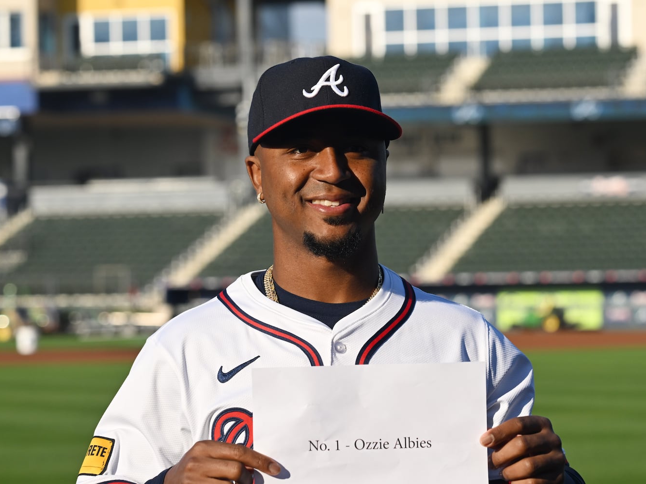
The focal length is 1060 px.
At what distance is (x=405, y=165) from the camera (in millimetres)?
34430

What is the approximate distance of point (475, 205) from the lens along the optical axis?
102 ft

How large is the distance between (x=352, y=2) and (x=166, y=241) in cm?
1057

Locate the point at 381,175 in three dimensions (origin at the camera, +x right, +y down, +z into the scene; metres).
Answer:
(0.13, -0.15, 2.47)

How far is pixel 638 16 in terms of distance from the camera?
3356 cm

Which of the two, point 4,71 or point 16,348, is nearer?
point 16,348

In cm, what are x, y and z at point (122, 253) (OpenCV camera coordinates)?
(-561, 32, 2983)

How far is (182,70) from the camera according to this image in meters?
34.8

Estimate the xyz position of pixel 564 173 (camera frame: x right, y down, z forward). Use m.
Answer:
(7.60, -2.14, 33.48)

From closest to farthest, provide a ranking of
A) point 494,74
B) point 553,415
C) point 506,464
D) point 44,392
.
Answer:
point 506,464, point 553,415, point 44,392, point 494,74

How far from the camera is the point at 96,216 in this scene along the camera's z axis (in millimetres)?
32458

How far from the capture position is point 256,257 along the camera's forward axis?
28.2 meters

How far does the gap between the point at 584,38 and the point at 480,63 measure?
11.7 ft

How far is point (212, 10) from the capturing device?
37.9 m

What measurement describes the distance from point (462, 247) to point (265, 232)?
5475mm

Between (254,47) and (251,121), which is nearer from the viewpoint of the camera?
(251,121)

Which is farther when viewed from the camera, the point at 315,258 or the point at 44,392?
the point at 44,392

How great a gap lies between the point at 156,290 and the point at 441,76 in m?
11.0

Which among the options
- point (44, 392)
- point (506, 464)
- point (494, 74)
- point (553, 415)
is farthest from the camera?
point (494, 74)

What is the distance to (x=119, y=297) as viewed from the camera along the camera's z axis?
27.9 metres

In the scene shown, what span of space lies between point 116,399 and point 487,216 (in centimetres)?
2820

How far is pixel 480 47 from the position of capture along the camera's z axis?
34.2 meters

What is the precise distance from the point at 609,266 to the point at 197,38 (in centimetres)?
1731
